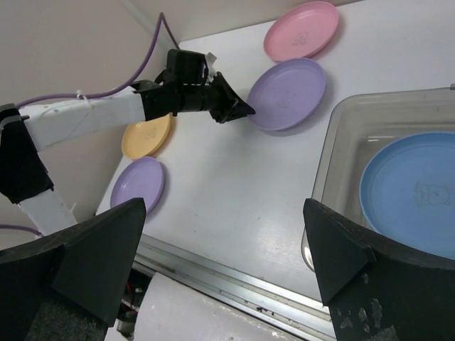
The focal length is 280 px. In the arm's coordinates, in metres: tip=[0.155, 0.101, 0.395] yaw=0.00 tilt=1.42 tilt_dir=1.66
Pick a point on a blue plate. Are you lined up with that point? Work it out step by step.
Blue plate: pixel (407, 188)
Where the gripper would land if lowered straight down: (355, 286)
Error right in the image ≈ 0.108 m
Error up in the image ≈ 0.133 m
Image right, in the arm's axes = (cos(yaw), sin(yaw)) = (cos(0.00), sin(0.00)) = (1.000, 0.000)
Image up, in the arm's axes = (-sin(yaw), cos(yaw)) = (0.000, 1.000)
Move = error right × image right + error up × image up = 0.108 × (1.000, 0.000) + 0.133 × (0.000, 1.000) = (0.108, 0.133) m
Goal = tip + move = (0.155, 0.101) + (0.108, 0.133) = (0.263, 0.234) m
Distance to move = √(0.108² + 0.133²) = 0.171 m
Lined up (within 0.02 m)? 0.171 ≥ 0.02, so no
